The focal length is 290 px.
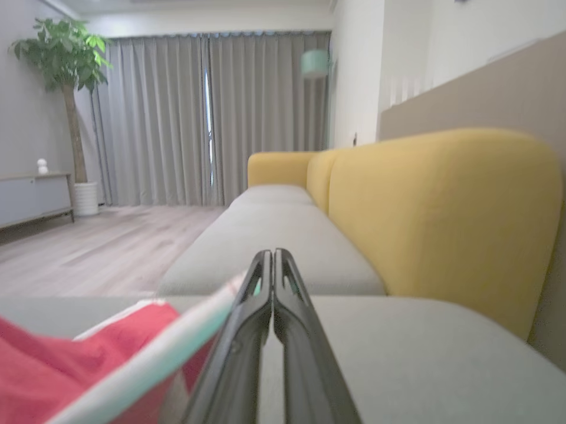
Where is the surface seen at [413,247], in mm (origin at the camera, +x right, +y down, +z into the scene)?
(287, 78, 648)

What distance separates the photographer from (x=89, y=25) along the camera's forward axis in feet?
11.20

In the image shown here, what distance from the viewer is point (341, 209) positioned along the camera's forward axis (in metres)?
1.34

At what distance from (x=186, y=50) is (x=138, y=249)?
106.10 inches

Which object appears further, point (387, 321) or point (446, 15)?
point (446, 15)

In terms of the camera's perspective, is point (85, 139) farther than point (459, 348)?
Yes

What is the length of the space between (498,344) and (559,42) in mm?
686

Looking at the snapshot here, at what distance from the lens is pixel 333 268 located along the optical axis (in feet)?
2.38

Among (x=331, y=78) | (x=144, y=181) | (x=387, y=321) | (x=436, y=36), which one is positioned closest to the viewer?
(x=387, y=321)

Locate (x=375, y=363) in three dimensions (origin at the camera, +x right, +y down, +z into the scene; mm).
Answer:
(109, 180, 334)

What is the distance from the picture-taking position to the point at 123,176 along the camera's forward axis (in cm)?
376.5

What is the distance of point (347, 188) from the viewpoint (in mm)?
1252

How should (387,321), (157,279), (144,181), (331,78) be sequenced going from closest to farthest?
(387,321)
(157,279)
(331,78)
(144,181)

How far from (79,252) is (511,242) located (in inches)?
89.18

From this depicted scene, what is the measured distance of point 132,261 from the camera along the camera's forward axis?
5.691ft

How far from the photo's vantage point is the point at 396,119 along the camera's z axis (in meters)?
1.61

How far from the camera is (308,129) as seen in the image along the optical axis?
3.71 meters

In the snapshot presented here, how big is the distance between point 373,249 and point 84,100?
402.5 cm

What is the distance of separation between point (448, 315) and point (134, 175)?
402.5 centimetres

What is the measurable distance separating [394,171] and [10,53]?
346.1 cm

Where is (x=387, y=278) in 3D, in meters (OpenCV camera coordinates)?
(0.264, 0.169, 0.738)

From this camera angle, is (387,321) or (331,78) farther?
(331,78)

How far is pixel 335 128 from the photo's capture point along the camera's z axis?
315.3 cm
